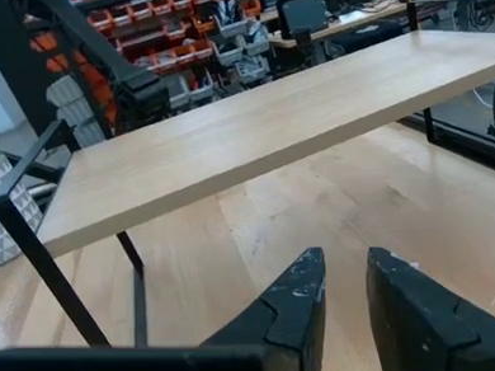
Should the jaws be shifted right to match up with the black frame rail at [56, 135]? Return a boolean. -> False
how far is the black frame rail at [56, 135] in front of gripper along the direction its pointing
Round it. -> 27 centimetres
